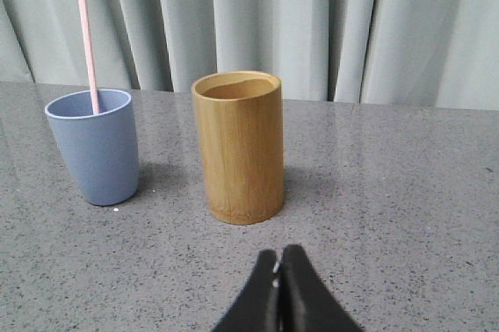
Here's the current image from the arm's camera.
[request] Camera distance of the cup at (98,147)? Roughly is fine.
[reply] Estimated at 41 centimetres.
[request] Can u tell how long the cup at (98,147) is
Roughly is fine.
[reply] About 12 centimetres, I think.
